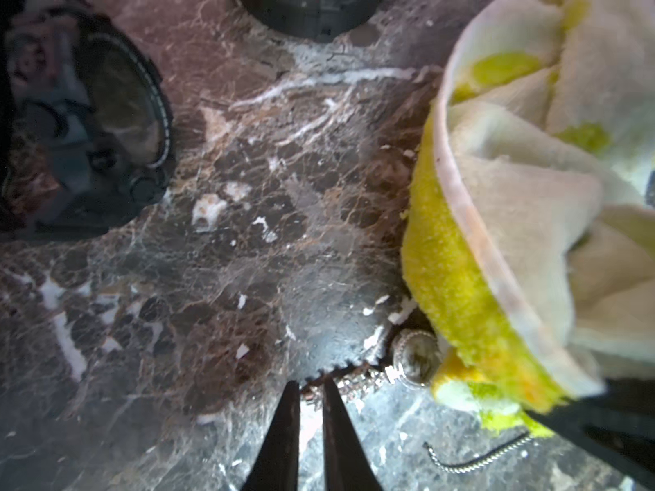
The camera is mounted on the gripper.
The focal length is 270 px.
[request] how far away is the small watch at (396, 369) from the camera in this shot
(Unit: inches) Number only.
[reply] 5.4
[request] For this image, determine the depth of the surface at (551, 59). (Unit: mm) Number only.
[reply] 131
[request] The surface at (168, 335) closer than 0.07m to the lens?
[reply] No.
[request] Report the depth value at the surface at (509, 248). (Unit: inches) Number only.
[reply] 3.1
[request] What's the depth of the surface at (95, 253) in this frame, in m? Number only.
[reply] 0.107
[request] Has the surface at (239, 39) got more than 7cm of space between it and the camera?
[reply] Yes.
